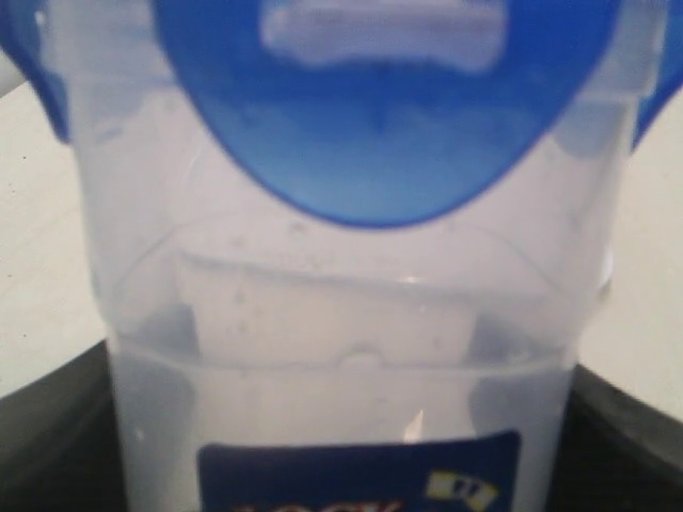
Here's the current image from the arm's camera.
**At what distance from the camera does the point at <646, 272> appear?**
around 0.241 meters

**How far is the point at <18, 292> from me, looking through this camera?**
around 0.274 meters

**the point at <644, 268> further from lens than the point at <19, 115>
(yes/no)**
no

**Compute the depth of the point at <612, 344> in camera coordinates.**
around 0.215 meters

